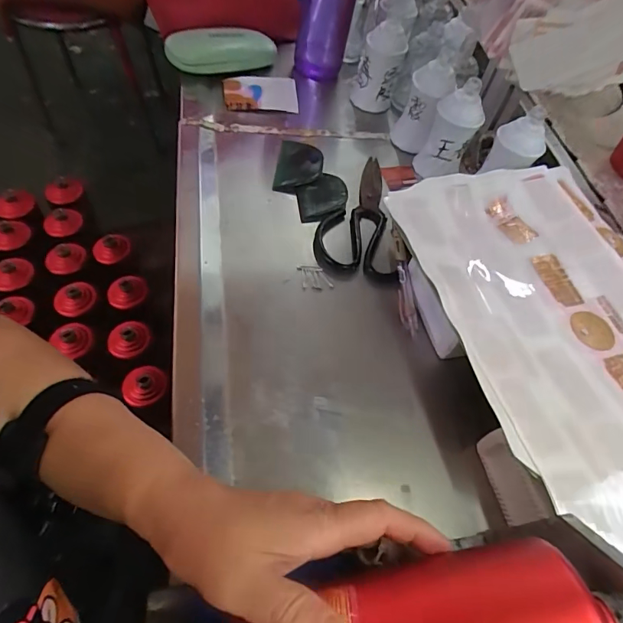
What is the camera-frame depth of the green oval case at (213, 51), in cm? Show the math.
Opposite edges: (164, 53), (277, 50)
Physical span across the view ≈ 15.6 cm
Span in pixels = √((277 − 164)² + (53 − 50)²) = 113 px
Focal length ≈ 440 px
Depth = focal length × physical span ÷ span in pixels = 440 × 15.6 ÷ 113 = 60.7 cm
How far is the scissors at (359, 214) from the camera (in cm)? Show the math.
Opposite edges: (370, 157), (391, 283)
Physical span across the view ≈ 14.7 cm
Span in pixels = √((391 − 370)² + (283 − 157)²) = 128 px
Depth = focal length × physical span ÷ span in pixels = 440 × 14.7 ÷ 128 = 50.5 cm
